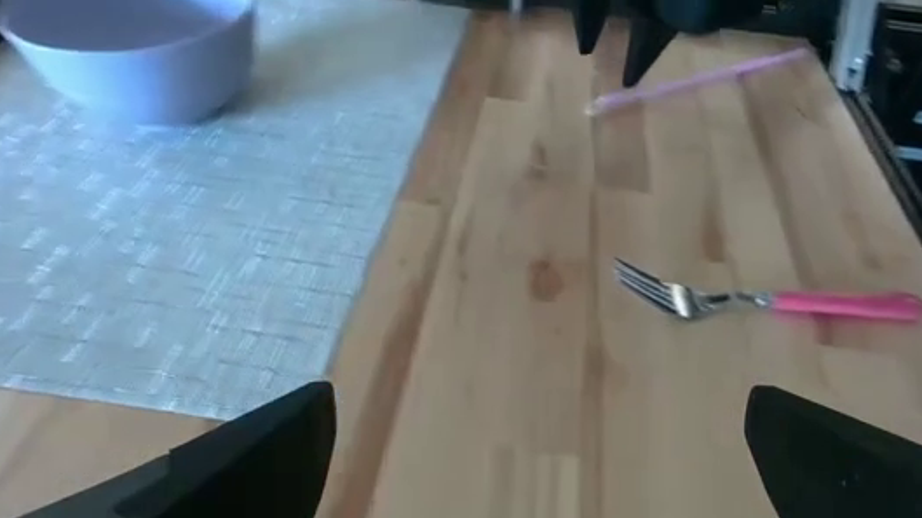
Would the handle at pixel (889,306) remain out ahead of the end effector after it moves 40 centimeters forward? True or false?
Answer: False
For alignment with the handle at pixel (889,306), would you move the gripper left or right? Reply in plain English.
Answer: In the photo, the handle at pixel (889,306) is found to the right of the gripper.
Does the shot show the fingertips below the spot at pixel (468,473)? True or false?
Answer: False.
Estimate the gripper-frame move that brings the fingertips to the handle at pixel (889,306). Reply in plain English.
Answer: The fingertips will meet the handle at pixel (889,306) after a gripper-frame move of 21.9 centimeters to the right, 5.1 centimeters down and 21.8 centimeters forward.
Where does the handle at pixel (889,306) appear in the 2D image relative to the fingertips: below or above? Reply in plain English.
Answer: The handle at pixel (889,306) appears above the fingertips in the 2D image.
